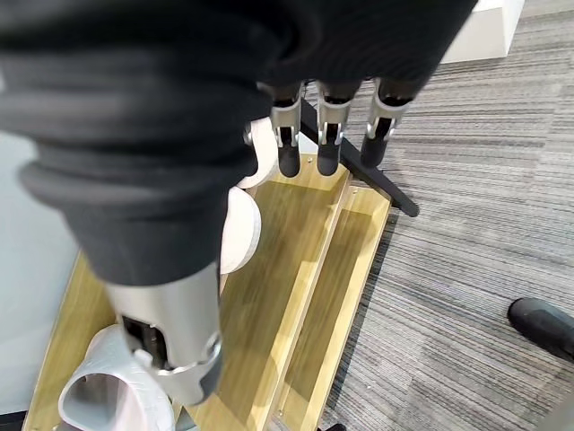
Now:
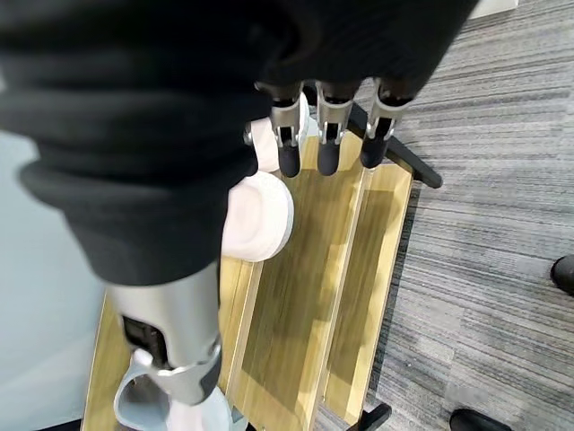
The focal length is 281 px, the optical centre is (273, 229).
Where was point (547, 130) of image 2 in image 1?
[520, 176]
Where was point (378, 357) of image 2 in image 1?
[339, 376]
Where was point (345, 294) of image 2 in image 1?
[313, 311]
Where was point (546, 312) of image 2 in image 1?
[500, 349]
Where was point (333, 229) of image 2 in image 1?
[306, 246]
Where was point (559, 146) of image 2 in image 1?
[528, 192]
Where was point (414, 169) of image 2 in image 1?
[392, 197]
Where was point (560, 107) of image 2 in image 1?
[534, 155]
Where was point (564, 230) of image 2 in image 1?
[524, 272]
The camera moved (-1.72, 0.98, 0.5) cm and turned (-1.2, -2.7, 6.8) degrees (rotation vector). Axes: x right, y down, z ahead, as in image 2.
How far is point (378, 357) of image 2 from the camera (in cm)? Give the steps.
Same point in image 1: (339, 376)
Lens distortion: small
Corrected for the turn = (339, 376) rotated by (1.2, 2.7, -6.8) degrees = (369, 361)
Disparity in x = 369 − 378 = -9 px, too small to triangulate
Depth ≈ 64.6 cm
